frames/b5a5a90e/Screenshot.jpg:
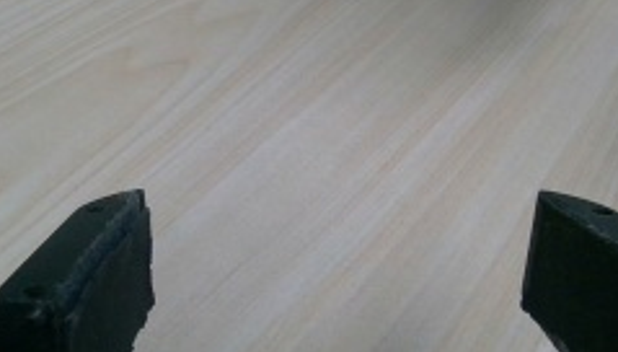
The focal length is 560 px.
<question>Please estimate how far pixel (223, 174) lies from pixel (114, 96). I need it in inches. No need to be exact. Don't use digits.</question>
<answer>Two inches</answer>
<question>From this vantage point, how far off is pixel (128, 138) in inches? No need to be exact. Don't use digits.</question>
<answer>Seven inches</answer>
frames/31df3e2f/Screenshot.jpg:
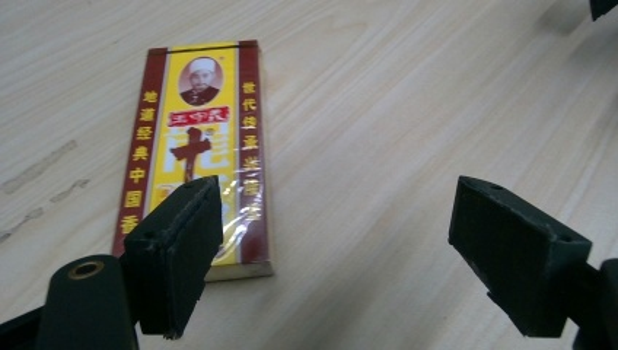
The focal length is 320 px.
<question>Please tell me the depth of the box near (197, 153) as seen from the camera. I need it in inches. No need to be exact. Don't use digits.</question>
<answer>Five inches</answer>
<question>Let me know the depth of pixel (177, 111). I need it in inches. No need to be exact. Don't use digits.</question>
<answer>Six inches</answer>
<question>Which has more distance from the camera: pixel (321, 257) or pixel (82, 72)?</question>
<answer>Pixel (82, 72)</answer>
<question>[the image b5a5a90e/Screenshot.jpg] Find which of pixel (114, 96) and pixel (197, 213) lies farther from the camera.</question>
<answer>Pixel (114, 96)</answer>
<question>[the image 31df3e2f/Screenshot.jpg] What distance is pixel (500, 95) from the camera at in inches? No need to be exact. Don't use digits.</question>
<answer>Seven inches</answer>
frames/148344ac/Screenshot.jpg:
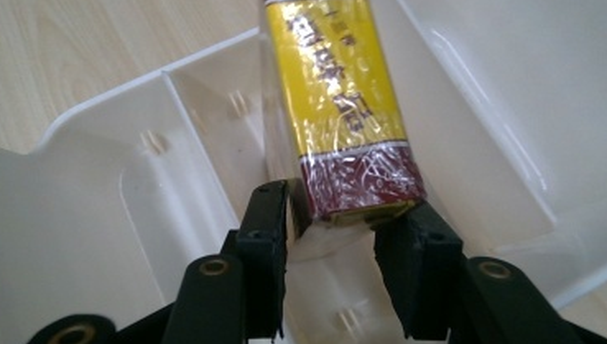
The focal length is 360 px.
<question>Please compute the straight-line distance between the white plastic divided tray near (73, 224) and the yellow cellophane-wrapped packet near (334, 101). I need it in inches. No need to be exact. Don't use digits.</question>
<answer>Five inches</answer>
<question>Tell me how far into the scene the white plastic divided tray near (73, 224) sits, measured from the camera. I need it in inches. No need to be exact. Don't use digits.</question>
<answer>Six inches</answer>
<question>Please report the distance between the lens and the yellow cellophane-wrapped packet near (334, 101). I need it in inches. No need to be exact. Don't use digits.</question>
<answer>Three inches</answer>
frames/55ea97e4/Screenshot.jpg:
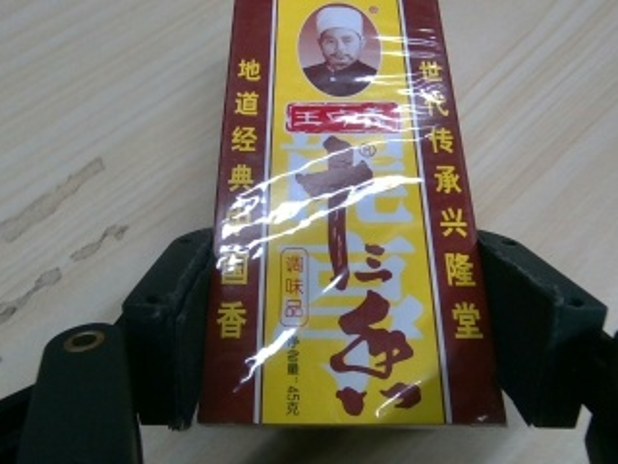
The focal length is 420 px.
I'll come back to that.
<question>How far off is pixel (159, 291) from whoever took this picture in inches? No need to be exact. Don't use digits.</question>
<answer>Three inches</answer>
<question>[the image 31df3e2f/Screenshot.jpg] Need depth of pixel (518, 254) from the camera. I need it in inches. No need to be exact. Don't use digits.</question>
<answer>Three inches</answer>
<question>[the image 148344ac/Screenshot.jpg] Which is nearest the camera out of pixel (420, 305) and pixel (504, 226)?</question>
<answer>Pixel (420, 305)</answer>
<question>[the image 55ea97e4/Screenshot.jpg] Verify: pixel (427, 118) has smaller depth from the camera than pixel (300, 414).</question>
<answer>No</answer>
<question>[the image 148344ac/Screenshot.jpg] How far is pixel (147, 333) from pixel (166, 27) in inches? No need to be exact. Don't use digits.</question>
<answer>Eight inches</answer>
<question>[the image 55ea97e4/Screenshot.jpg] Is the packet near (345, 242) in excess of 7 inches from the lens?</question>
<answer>No</answer>
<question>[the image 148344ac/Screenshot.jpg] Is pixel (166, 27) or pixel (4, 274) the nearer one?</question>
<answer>Pixel (4, 274)</answer>
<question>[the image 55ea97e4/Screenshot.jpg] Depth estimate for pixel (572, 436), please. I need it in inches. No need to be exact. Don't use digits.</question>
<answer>Four inches</answer>
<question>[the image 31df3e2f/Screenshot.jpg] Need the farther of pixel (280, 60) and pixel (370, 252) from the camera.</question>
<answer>Pixel (280, 60)</answer>
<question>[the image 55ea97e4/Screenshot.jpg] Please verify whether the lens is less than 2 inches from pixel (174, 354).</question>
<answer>No</answer>
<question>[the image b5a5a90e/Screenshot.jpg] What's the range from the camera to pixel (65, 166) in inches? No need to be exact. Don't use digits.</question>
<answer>Seven inches</answer>
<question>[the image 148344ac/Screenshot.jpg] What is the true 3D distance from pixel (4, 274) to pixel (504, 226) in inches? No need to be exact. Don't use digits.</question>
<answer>Eight inches</answer>
